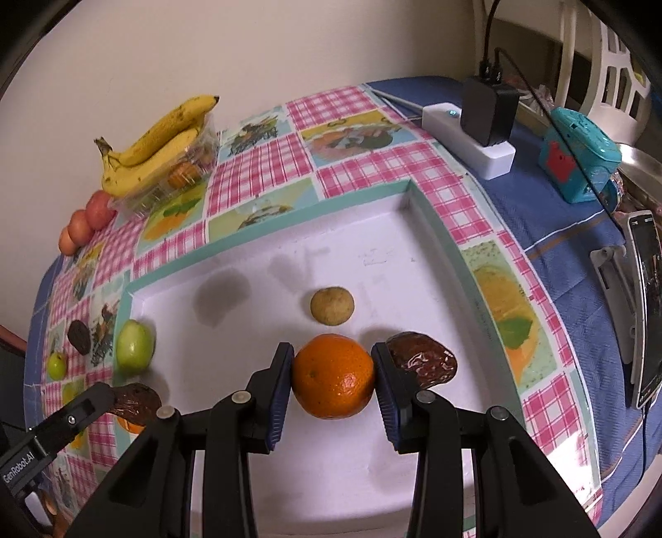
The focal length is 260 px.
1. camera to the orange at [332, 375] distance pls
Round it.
9 cm
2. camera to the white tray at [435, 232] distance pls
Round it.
16 cm
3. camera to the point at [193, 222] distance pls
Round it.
24 cm
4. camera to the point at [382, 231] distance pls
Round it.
19 cm
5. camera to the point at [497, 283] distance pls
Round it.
15 cm
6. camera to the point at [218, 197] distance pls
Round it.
25 cm
